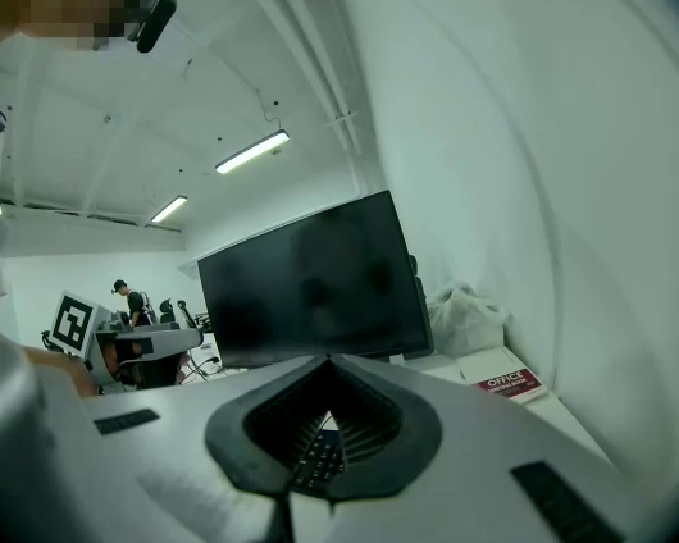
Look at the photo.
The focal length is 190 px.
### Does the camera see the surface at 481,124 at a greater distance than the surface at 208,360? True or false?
False.

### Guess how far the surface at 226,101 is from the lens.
5.5 feet.

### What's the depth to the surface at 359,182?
9.5 feet.

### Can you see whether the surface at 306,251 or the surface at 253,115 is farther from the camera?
The surface at 253,115.

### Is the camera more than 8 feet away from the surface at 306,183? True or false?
True.

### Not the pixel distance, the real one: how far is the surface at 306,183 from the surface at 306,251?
10.9 feet.

